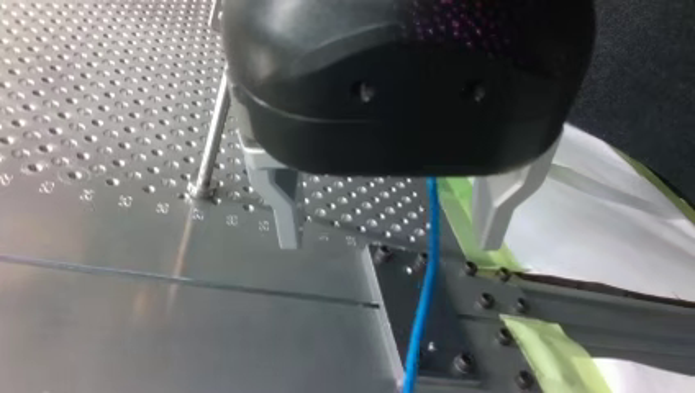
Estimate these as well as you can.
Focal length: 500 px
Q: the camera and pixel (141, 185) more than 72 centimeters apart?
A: No
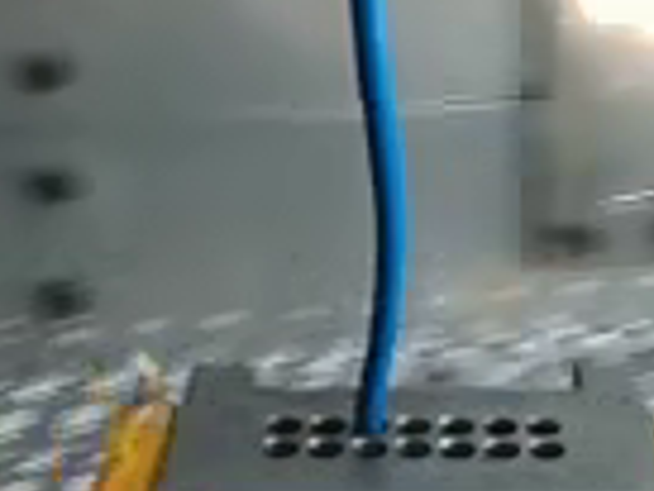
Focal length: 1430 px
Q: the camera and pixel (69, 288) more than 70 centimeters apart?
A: No
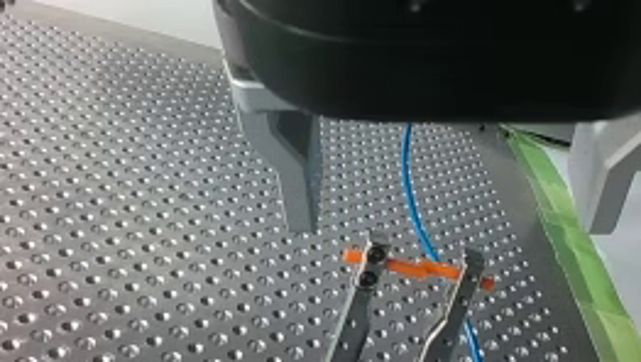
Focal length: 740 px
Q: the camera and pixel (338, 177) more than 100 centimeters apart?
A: No
